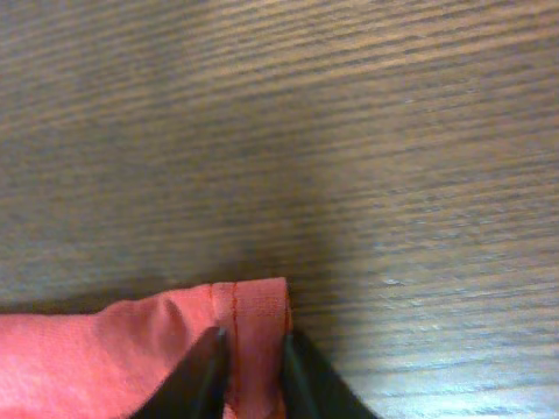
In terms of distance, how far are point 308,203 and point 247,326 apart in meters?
0.034

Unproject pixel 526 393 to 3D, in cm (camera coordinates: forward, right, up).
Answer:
(9.5, 6.0, -4.5)

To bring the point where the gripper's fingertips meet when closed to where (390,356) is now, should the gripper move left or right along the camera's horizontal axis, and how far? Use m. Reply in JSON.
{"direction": "right", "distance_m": 0.035}

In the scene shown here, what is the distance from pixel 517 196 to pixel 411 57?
0.043 metres

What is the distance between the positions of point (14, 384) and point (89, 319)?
0.095ft

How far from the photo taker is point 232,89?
10.1cm

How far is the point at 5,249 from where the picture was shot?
10.4 centimetres

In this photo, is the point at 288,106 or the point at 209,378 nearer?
the point at 209,378

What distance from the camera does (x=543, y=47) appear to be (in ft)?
0.316

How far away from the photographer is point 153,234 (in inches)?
3.99

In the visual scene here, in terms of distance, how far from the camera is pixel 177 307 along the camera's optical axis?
0.096 m

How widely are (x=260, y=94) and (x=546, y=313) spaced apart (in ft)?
0.293

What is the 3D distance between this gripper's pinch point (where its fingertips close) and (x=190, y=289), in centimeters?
2.2

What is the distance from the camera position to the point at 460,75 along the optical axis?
9.7 centimetres

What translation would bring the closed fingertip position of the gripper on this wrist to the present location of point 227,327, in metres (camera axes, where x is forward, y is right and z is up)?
(-0.005, -0.005, 0.006)

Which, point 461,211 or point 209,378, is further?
point 461,211

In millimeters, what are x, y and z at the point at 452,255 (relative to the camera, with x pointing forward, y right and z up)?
(97, 43, -11)

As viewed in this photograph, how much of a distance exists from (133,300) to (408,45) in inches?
3.90

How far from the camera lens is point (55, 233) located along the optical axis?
103mm

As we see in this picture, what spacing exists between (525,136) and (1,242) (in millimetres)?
144

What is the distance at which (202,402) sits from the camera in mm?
65

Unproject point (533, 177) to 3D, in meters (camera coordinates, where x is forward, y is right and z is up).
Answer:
(0.096, 0.062, 0.008)

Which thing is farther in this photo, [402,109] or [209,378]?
[402,109]

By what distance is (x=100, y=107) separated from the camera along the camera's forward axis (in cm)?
10.3
